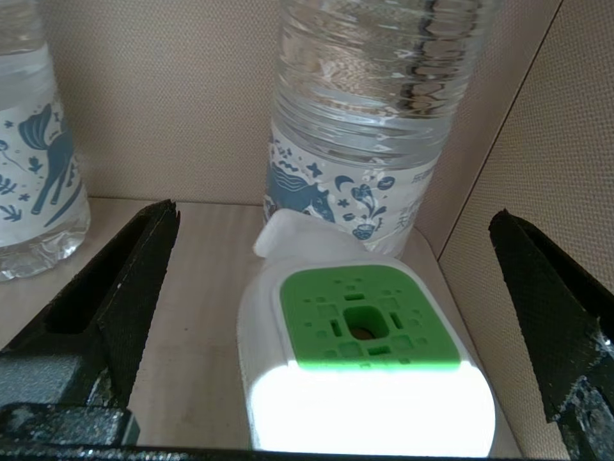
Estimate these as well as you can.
Between the spot at 71,190 and the side wall near 604,161, what's the distance in millimetres? Just the number.
201
Not the pixel distance, the real one: how far is the spot at 168,88 from the spot at 269,347 in millimetres? Just the number.
145
How far away from the viewer does the spot at 259,54 sit in millimetres? Just the number.
175
Not the pixel distance, the real one: how far is the spot at 274,153 from the spot at 309,364 in millimetres? Just the number.
98
Range to the side wall near 604,161 in millimetres? Just the number.
129
How much distance separates the camera from the spot at 269,347 in millimetres? Just the number.
80
Using depth, how far is the spot at 456,203 from the spot at 259,54 in millimetres? Just the number.
119
How far back from the lens is the spot at 456,203 in millimetres? Just the number.
210
